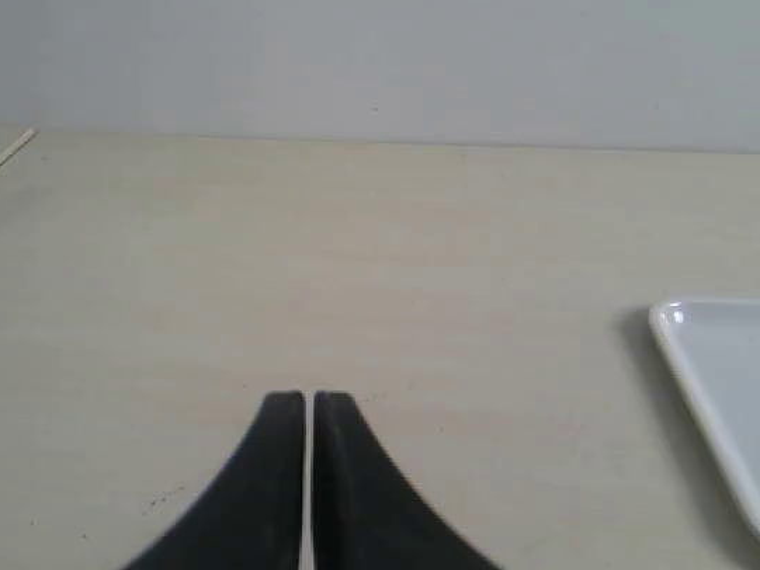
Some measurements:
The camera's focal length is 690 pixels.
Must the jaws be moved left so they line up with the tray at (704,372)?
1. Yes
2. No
2.
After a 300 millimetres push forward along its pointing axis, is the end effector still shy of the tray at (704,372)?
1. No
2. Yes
1.
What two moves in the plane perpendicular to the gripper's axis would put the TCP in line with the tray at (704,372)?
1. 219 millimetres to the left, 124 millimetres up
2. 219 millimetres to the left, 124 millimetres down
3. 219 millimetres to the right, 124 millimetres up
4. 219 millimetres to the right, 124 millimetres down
4.
